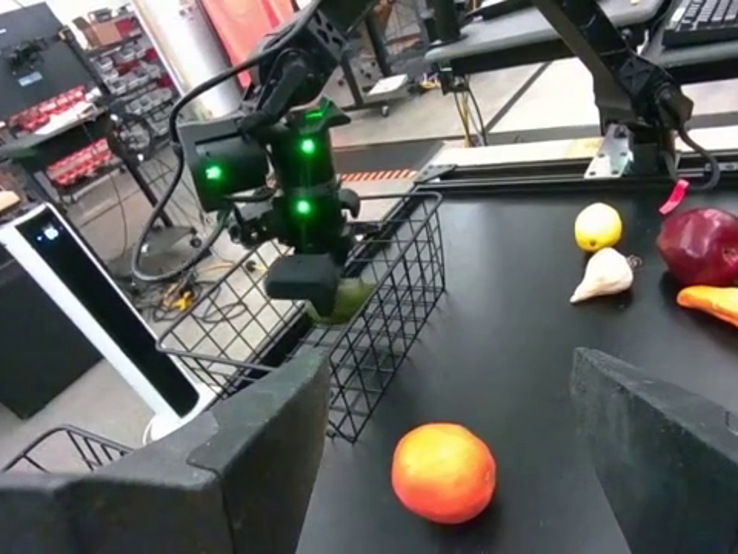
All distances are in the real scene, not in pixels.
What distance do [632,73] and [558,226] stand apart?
0.651 ft

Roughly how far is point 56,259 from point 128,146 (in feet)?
6.470

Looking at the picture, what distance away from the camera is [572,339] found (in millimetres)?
475

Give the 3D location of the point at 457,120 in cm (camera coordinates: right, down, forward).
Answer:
(63.7, -111.7, 353.5)

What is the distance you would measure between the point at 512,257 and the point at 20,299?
233.0 cm

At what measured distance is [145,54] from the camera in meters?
5.197

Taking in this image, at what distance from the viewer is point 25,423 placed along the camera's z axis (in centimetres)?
229.4

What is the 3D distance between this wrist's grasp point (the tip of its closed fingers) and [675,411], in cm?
4.7

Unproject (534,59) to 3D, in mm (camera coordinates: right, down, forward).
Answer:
(345, -454, 1015)

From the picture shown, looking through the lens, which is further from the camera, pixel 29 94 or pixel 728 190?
pixel 29 94

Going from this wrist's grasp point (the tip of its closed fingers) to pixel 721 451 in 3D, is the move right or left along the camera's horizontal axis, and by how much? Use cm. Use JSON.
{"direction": "right", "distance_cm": 2.6}

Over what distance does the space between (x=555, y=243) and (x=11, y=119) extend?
2.824 m

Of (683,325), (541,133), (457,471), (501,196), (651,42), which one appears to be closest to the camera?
(457,471)

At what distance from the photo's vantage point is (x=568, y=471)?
37.1 cm

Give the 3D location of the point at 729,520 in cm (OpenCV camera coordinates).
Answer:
(4.4, 3.0, 5.7)

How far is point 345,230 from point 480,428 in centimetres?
23.2

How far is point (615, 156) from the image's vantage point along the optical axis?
0.665m

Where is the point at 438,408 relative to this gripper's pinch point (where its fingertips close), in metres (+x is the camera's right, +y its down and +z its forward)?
(0.049, 0.105, 0.361)

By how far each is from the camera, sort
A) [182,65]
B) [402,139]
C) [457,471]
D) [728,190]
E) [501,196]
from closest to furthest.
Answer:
[457,471] < [728,190] < [501,196] < [402,139] < [182,65]

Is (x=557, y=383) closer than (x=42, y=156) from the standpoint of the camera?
Yes

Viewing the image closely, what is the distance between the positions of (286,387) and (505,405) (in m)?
0.395

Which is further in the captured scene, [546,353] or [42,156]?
[42,156]

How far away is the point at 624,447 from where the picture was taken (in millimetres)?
81

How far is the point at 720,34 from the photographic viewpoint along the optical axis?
2.668 feet

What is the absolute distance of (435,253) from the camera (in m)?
0.690

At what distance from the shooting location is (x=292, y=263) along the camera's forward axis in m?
0.467

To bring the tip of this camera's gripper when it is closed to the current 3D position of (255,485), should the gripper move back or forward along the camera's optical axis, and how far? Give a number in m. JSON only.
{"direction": "back", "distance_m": 0.039}
